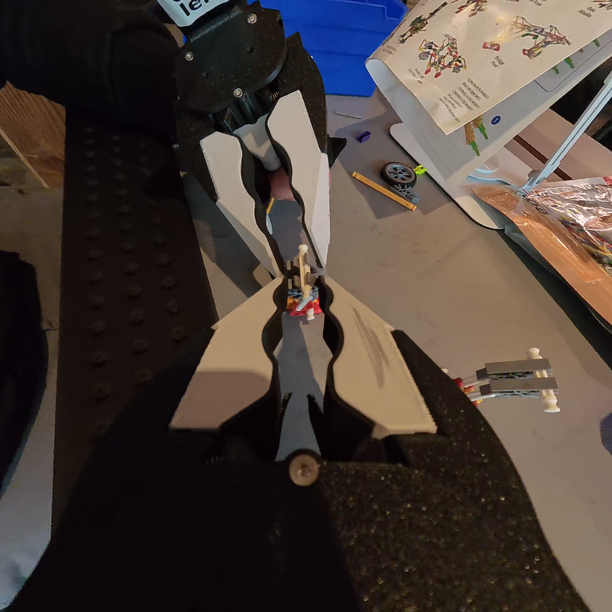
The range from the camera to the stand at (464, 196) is 0.319 metres.
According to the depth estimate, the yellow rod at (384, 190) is 0.304 metres from the camera.
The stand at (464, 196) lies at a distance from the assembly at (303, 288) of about 0.292 metres.
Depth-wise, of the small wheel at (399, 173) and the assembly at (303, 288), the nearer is the assembly.
